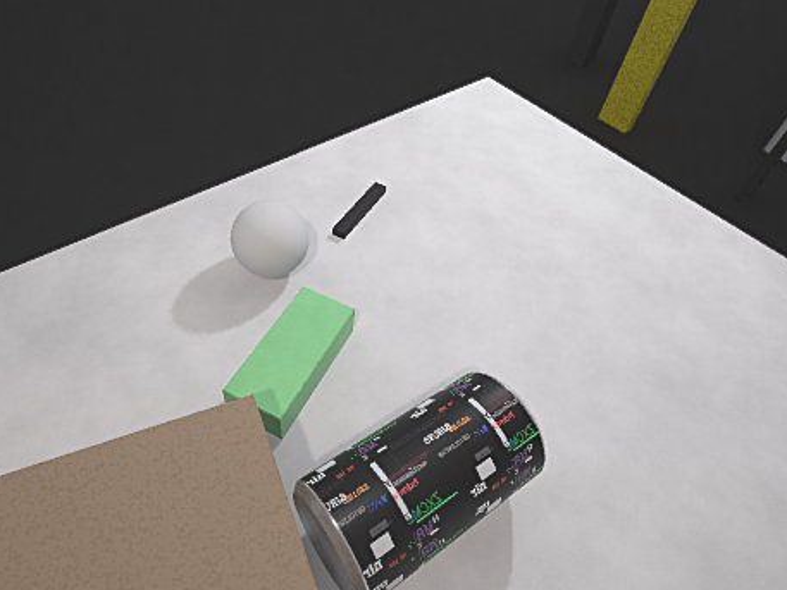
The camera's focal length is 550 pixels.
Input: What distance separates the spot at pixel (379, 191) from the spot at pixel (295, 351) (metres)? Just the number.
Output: 0.191
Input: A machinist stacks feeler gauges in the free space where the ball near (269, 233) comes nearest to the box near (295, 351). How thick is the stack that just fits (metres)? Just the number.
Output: 0.021
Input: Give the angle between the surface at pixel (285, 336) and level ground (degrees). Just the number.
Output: 0
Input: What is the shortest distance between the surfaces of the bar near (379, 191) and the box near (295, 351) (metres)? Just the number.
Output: 0.078
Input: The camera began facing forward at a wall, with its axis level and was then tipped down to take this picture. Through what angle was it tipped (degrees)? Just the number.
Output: 50
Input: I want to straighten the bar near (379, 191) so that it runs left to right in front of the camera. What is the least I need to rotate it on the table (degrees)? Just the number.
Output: 62
